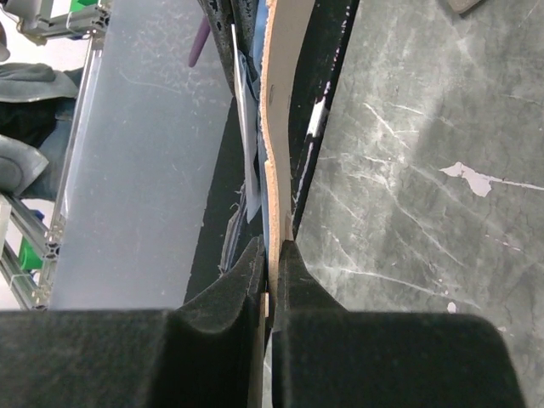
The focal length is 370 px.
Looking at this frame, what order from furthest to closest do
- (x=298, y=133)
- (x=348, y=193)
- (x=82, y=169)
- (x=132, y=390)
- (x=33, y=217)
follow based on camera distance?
1. (x=33, y=217)
2. (x=82, y=169)
3. (x=298, y=133)
4. (x=348, y=193)
5. (x=132, y=390)

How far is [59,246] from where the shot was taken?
67.7 cm

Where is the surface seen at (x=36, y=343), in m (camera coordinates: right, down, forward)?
(-0.020, 0.012, 0.032)

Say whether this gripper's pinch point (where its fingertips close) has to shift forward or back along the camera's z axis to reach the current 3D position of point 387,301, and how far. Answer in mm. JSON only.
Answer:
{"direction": "forward", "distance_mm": 105}

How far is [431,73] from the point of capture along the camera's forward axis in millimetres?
250

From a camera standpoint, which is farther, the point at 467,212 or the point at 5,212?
the point at 5,212

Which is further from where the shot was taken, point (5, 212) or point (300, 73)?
point (5, 212)

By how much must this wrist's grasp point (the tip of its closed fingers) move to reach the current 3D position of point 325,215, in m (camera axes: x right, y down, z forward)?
(0.042, -0.009, 0.149)

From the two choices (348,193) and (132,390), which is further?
(348,193)

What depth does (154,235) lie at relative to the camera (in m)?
0.462

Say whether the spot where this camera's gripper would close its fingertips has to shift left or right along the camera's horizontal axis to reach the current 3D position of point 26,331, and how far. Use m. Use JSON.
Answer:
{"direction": "left", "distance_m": 0.023}

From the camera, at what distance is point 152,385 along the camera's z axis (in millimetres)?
30

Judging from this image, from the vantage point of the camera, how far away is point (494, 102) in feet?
0.725

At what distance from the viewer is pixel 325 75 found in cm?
31.1

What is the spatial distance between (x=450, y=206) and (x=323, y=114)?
0.131 meters

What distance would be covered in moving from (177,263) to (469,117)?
327mm

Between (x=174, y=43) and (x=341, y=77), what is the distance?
0.276 m

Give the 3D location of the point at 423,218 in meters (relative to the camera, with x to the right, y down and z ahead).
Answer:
(0.102, 0.010, 0.243)

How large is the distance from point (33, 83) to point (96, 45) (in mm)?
381

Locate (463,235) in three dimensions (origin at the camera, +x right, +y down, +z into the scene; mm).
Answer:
(120, 19, 225)

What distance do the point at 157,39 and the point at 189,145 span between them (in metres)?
0.190

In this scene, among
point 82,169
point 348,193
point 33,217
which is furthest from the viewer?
point 33,217

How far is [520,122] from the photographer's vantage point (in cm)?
21.0

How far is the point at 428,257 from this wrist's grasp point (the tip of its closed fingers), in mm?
137

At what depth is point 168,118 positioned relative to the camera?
469 mm

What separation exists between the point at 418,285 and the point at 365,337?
0.761 ft

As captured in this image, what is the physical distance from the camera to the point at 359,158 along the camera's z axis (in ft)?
0.926
